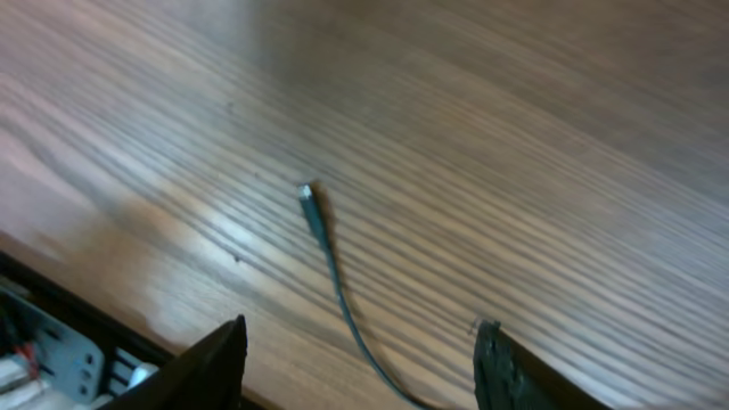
Measured in 3D, the distance from point x=422, y=74 to point x=195, y=289 is 8.3 in.
The distance between the camera and point x=247, y=232 comes out to 9.4 in.
Point x=51, y=368 has a depth from the camera of 10.7 in.
The vector from point x=51, y=368 to point x=411, y=155 has a length of 12.0 in.
In this image, the depth of point x=422, y=74 is roughly 7.4 in.
In this image, the depth of point x=230, y=58 is roughly 8.3 in.
